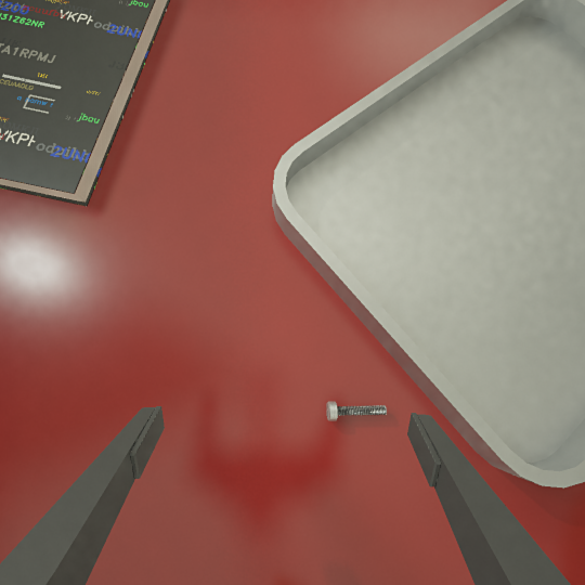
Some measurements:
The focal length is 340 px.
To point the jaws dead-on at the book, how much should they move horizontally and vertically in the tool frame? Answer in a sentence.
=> The in-plane displacement between the gripper axis and the book amounts to 16.2 centimeters to the left and 12.7 centimeters up.
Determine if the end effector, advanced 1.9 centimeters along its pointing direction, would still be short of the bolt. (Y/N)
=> Y.
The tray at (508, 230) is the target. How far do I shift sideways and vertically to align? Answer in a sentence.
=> To point right at the tray, I need to shift 13.9 centimeters to the right and 4.6 centimeters up.
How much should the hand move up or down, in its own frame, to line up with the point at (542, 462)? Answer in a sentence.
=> In the wrist camera image, the vertical offset of the point at (542, 462) from the gripper's pointing line is 6.1 centimeters down.
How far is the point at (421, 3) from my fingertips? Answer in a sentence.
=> From the end effector fingertips to the point at (421, 3) it is 32.4 centimeters.
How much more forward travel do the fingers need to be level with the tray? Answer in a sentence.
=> Moving straight along its axis, the tool tip reaches the level of the tray after 11.9 centimeters.
